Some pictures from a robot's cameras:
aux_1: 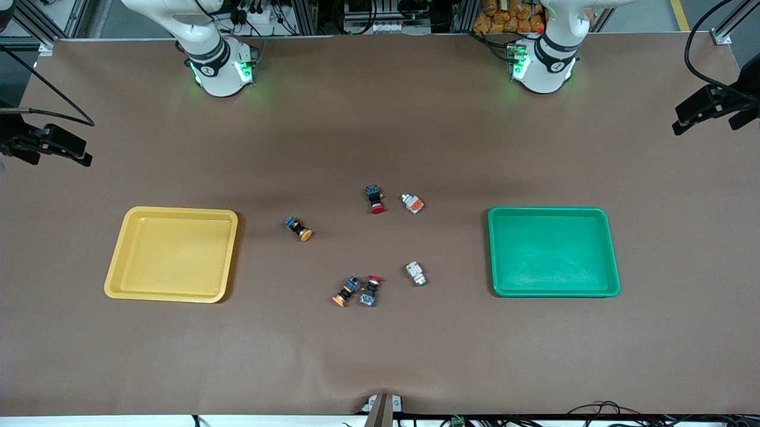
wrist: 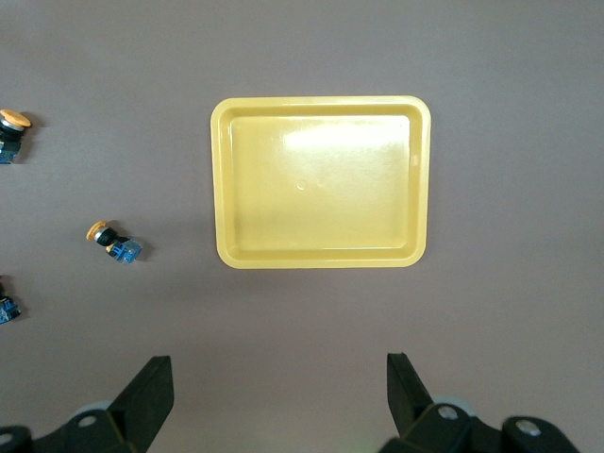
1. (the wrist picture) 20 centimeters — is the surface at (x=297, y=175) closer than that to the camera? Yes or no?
no
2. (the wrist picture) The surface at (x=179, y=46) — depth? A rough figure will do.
Approximately 56 centimeters.
